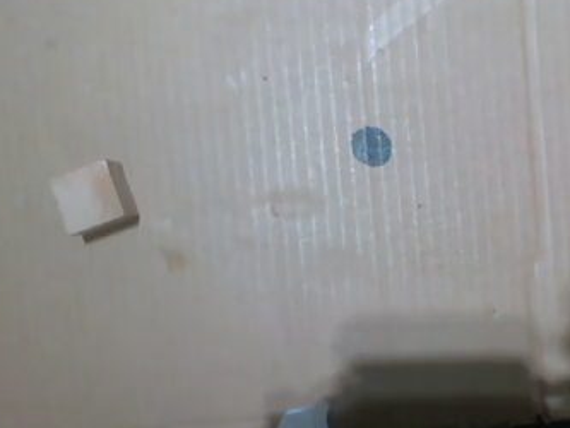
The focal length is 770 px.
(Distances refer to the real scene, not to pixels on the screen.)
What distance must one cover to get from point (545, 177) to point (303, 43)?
0.15m

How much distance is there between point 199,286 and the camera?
0.42 m

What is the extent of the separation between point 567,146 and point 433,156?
72 millimetres

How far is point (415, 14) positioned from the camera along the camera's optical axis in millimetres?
416

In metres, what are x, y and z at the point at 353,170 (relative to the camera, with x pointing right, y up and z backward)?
(0.037, 0.024, -0.417)

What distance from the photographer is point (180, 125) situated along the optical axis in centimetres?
42.5

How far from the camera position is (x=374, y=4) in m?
0.42

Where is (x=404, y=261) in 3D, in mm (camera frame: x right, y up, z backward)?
(65, -25, -414)

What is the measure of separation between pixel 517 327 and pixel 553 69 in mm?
140

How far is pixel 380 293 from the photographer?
415 mm

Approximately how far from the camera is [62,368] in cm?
42.9

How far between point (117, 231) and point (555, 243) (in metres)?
0.24

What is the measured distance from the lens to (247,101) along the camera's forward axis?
0.42 metres

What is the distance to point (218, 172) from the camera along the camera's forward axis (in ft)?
1.39

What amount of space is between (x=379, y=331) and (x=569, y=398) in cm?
10.8

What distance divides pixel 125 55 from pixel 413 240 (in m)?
0.18

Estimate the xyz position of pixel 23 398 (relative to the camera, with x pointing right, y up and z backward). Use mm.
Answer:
(-141, -100, -430)

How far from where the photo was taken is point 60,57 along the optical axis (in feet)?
1.42
